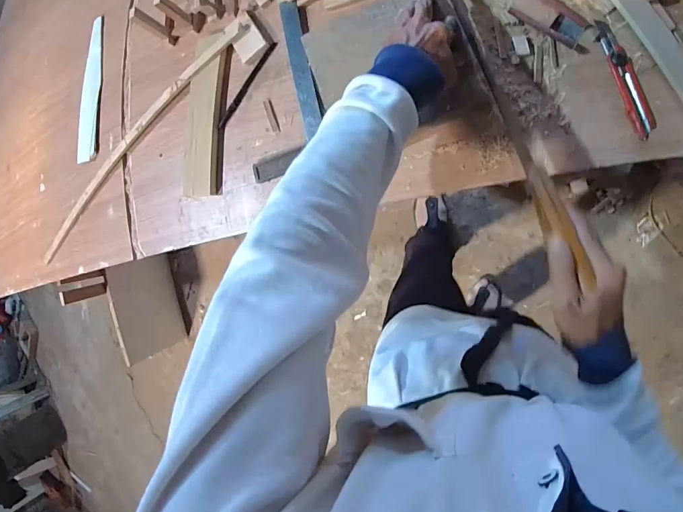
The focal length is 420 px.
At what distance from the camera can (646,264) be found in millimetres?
1103

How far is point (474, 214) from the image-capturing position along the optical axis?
3.983 feet

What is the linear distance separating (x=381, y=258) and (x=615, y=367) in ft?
3.348

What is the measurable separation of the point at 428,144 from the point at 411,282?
315mm

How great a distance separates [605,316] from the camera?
0.989 ft

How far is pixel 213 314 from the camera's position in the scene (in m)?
0.248

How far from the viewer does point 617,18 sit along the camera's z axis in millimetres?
404

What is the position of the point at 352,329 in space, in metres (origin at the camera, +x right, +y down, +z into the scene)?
(0.032, 0.240, 1.353)

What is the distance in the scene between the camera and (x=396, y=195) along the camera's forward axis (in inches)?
20.79

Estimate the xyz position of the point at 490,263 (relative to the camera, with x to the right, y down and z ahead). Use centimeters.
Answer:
(45.7, 2.6, 121.7)

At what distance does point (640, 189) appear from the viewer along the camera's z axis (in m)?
1.033

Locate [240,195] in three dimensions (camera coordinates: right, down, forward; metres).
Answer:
(-0.151, -0.085, 0.591)

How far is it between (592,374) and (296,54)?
21.57 inches

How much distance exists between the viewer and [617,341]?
0.309 m

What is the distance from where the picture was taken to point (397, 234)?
51.68 inches
